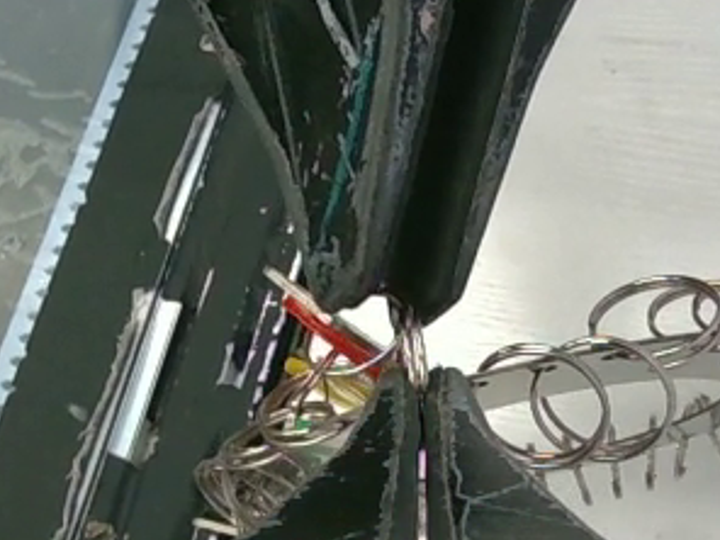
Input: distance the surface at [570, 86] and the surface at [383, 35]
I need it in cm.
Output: around 29.0cm
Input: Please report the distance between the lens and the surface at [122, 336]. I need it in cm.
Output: around 41.8cm
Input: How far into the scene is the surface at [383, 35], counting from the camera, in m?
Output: around 0.136m
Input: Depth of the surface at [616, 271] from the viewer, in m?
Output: around 0.372m
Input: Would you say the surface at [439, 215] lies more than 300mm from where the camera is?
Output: no
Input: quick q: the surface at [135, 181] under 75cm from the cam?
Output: yes
